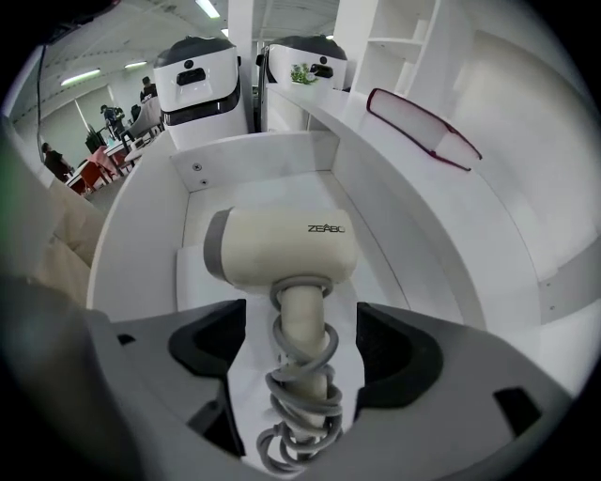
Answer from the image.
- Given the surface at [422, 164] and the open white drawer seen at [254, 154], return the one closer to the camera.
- the surface at [422, 164]
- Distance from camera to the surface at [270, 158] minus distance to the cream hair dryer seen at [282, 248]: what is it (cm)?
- 13.7 centimetres
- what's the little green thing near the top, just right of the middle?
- a small plant
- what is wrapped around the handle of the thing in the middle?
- a grey cord
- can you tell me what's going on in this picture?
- a fisheye view from a gripper shows a cream hair dryer with its cord wrapped around the handle, over a white compartment, with white robot-like machines and a few people in the background.
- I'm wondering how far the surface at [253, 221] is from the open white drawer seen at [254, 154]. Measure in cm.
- 17.7 centimetres
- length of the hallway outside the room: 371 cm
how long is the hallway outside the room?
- the hallway outside is 371 cm long.
